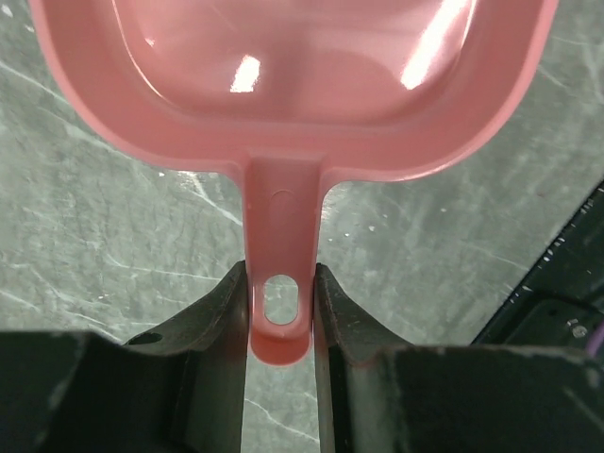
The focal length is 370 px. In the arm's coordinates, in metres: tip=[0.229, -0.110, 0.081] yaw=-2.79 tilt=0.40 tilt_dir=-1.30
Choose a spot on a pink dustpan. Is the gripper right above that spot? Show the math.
Pink dustpan: at (294, 98)
Where the gripper would land: (287, 200)
Error right in the picture ~ 0.004 m
Error up in the picture ~ 0.063 m
Picture right, in the arm's axes = (cos(yaw), sin(yaw)) = (cos(-2.79), sin(-2.79)) = (-0.939, -0.344)
Picture up, in the arm's axes = (-sin(yaw), cos(yaw)) = (0.344, -0.939)
Move = error right * picture right + error up * picture up = 0.004 * (-0.939, -0.344) + 0.063 * (0.344, -0.939) = (0.018, -0.061) m
Goal = tip + move = (0.229, -0.110) + (0.018, -0.061) = (0.247, -0.171) m
Distance to move = sqrt(0.018**2 + (-0.061)**2) = 0.064 m
Lined up (within 0.02 m)? 0.064 >= 0.02, so no
